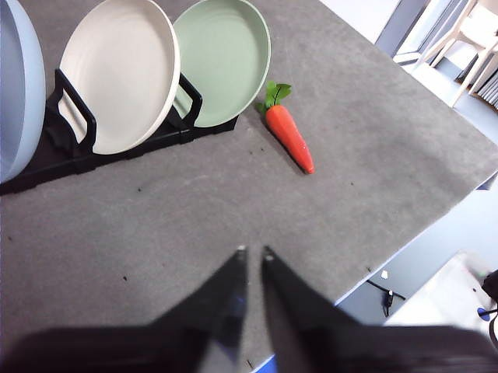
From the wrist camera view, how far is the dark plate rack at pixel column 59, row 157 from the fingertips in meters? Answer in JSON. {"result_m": 0.384}
